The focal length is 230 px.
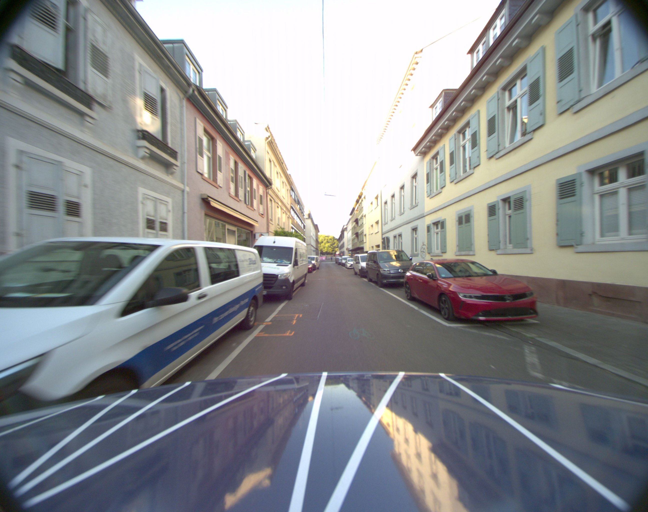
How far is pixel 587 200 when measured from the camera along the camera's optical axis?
17.8ft

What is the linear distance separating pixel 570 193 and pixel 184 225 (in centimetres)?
1169

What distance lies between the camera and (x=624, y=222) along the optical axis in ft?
16.0

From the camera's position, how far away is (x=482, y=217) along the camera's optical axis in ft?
29.8

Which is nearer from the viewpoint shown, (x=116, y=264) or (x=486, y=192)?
(x=116, y=264)

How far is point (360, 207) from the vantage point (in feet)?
140

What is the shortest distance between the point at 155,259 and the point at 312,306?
5.80 metres

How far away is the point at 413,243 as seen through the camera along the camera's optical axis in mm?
16739

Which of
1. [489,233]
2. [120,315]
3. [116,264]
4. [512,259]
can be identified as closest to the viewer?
[120,315]

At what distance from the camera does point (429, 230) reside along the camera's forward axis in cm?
1374

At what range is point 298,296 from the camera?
10029 mm

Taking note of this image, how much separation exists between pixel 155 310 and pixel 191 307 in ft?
2.37

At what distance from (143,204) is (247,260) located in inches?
166

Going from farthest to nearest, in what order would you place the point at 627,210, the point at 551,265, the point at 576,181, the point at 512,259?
the point at 512,259, the point at 551,265, the point at 576,181, the point at 627,210

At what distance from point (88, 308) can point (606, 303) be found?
349 inches

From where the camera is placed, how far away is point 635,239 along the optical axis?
4802 mm

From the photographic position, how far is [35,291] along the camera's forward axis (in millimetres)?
2048

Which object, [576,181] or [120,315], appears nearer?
[120,315]

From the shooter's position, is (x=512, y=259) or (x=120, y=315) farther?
(x=512, y=259)

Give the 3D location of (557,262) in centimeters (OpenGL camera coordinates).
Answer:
(623, -10, -611)

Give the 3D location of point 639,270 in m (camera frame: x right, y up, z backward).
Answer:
(6.18, -0.23, -4.48)

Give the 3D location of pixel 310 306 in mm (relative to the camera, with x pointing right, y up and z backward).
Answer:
(-512, -1666, -7896)

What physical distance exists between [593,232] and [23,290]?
9.70m
